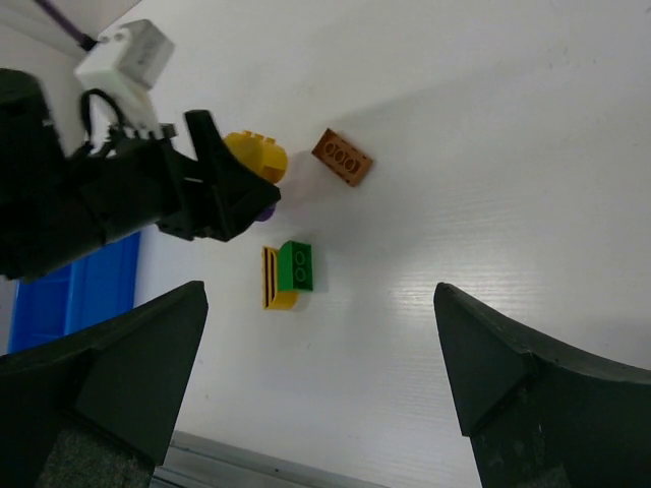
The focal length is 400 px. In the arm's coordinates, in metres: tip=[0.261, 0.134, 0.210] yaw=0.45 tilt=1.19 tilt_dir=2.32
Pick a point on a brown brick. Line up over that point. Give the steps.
Brown brick: at (349, 163)
Where the gripper would land: (480, 312)
Gap right in the image ≈ -0.109 m
Gap up in the image ≈ 0.144 m
Image right, in the arm's axes = (cos(yaw), sin(yaw)) = (cos(0.45), sin(0.45)) = (0.900, 0.435)
Image up, in the arm's axes = (-sin(yaw), cos(yaw)) = (-0.435, 0.900)
Move = gap right × image right + gap up × image up = -0.109 × (0.900, 0.435) + 0.144 × (-0.435, 0.900) = (-0.161, 0.082) m
Goal = tip + move = (0.261, 0.134) + (-0.161, 0.082) = (0.100, 0.216) m
Length of the move = √((-0.161)² + 0.082²) = 0.181 m
Lined up before the move (within 0.02 m)? 0.181 ≥ 0.02, so no
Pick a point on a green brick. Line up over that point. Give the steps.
Green brick: at (295, 254)
Where the gripper would land: (480, 312)
Gap right in the image ≈ -0.160 m
Gap up in the image ≈ 0.057 m
Image right, in the arm's axes = (cos(yaw), sin(yaw)) = (cos(0.45), sin(0.45)) = (0.900, 0.435)
Image up, in the arm's axes = (-sin(yaw), cos(yaw)) = (-0.435, 0.900)
Move = gap right × image right + gap up × image up = -0.160 × (0.900, 0.435) + 0.057 × (-0.435, 0.900) = (-0.169, -0.018) m
Goal = tip + move = (0.261, 0.134) + (-0.169, -0.018) = (0.092, 0.116) m
Length of the move = √((-0.169)² + (-0.018)²) = 0.170 m
Lined up before the move (within 0.02 m)? 0.170 ≥ 0.02, so no
